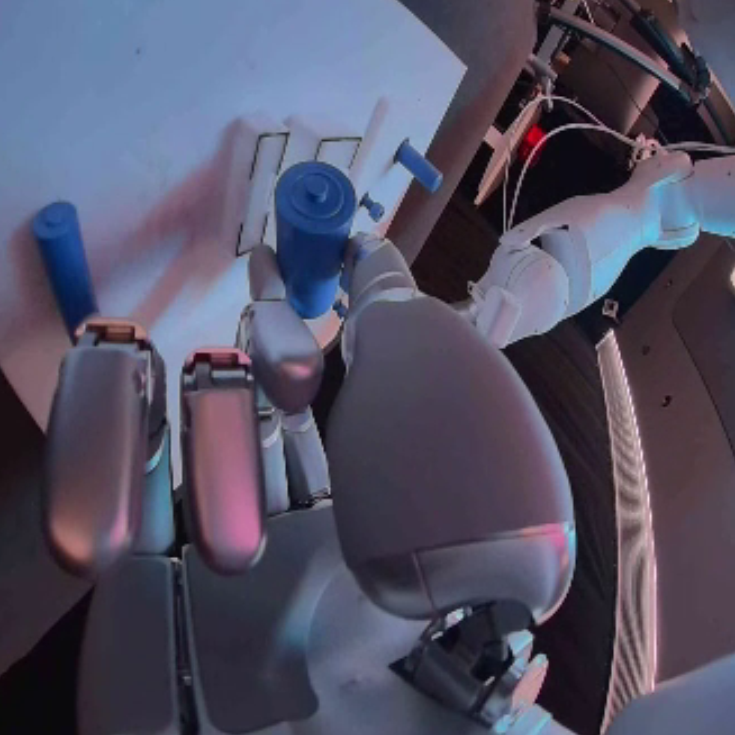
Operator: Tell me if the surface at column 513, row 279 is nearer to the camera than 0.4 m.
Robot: Yes
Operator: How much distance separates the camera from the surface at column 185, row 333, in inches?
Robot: 6.2 in
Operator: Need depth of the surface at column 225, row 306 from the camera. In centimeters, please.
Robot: 17.8 cm
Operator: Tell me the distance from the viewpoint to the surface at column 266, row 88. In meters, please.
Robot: 0.098 m
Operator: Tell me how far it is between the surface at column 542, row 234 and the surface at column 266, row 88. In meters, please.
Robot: 0.334 m
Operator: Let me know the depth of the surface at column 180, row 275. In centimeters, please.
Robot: 12.7 cm
